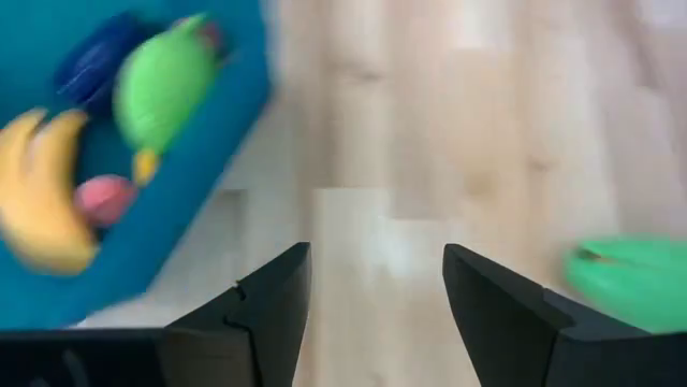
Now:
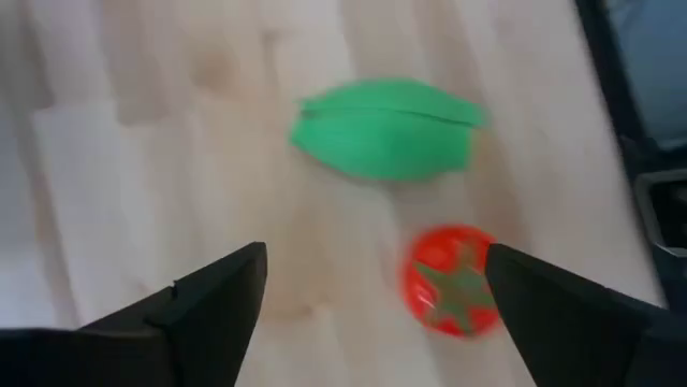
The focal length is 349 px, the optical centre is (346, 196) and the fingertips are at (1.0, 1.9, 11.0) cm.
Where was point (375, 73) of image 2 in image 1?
[641, 229]
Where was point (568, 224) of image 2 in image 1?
out of view
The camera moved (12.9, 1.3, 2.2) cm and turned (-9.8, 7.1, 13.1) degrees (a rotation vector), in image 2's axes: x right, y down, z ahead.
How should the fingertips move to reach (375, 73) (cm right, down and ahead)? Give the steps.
Match in image 1: (641, 229)
Lens distortion: small
Corrected for the turn = (641, 229) rotated by (9.8, -7.1, -13.1) degrees = (570, 111)
Shift in x = 570 − 375 = 195 px
Pixels from centre = 570 − 346 = 224 px
Depth = (focal length × move right − pixels from centre × move ahead) / shift = (349 × 12.9 − 224 × 2.2) / 195 = (4502.1 − 492.8) / 195 = 4009.3 / 195 = 20.6 cm
Right of the camera = (x − centre x) × depth / focal length = (375 − 346) × 20.6 / 349 = 1.7 cm
Down from the camera = (y − centre y) × depth / focal length = (73 − 196) × 20.6 / 349 = -7.3 cm
Offset = (right, down, depth) − fingertips = (1.7, -7.3, 20.6) − (1.0, 1.9, 11.0) = (0.7, -9.2, 9.6) cm
Is that point where the fingertips would close? no
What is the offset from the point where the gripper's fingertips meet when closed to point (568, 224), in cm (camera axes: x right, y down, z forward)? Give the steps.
Match in image 1: out of view, so can't triangulate
Depth by eye ≈ 20.5 cm
Right of the camera ≈ 13.2 cm
Down from the camera ≈ 1.6 cm
Offset = (right, down, depth) − fingertips = (13.2, 1.6, 20.5) − (1.0, 1.9, 11.0) = (12.2, -0.3, 9.5) cm
Is that point where the fingertips would close? no
